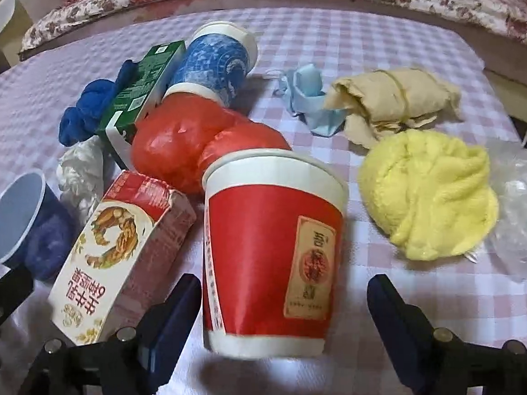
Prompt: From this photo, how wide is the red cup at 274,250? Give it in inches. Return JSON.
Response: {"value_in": 2.2}

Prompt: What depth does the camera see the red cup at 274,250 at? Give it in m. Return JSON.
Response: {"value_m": 0.097}

